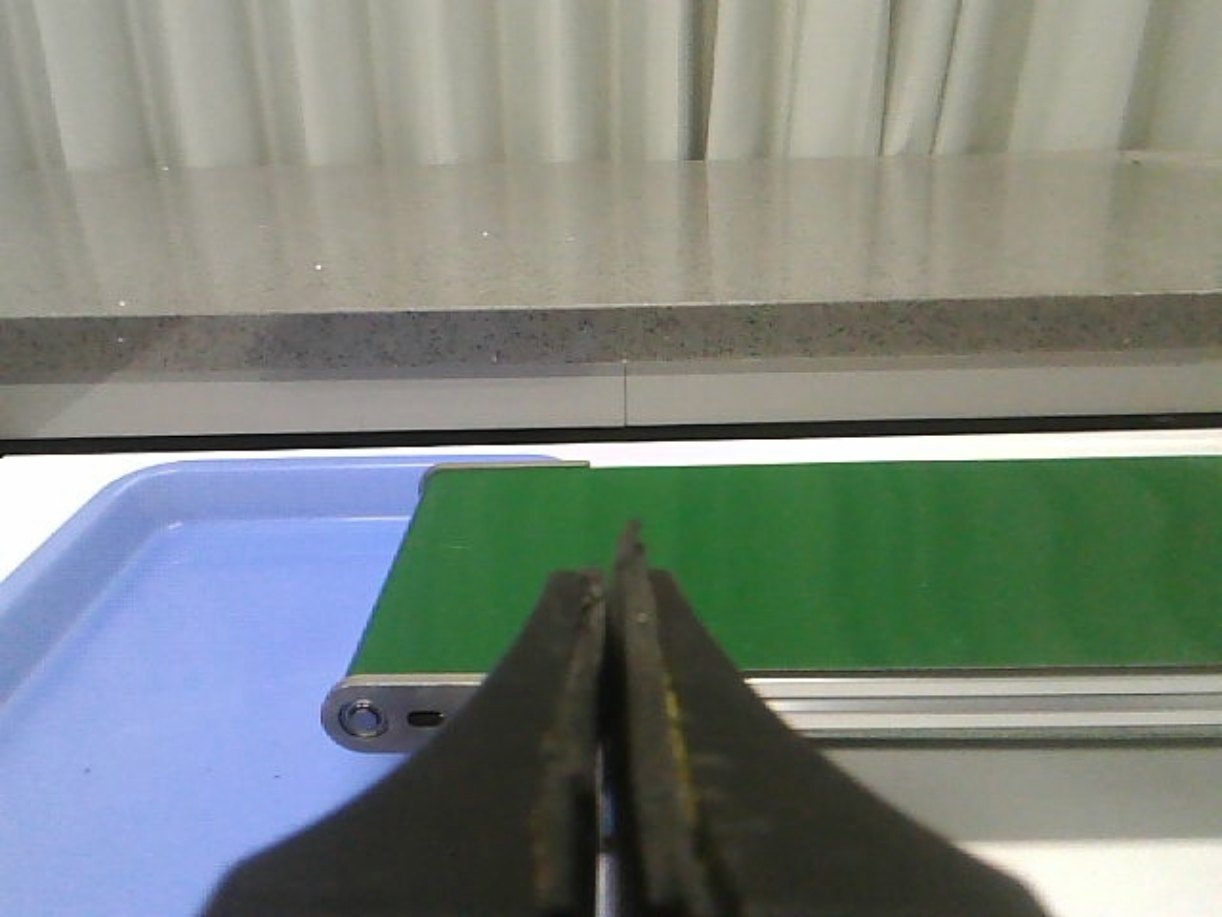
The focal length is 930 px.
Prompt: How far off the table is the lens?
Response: 26.3 centimetres

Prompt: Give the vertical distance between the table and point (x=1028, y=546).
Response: 6.7 centimetres

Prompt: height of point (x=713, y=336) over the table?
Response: 7.1 centimetres

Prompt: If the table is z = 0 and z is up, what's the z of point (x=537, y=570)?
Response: 6.4 centimetres

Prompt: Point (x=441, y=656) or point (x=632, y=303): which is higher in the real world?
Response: point (x=632, y=303)

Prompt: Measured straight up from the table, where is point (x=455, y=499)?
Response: 6.5 centimetres

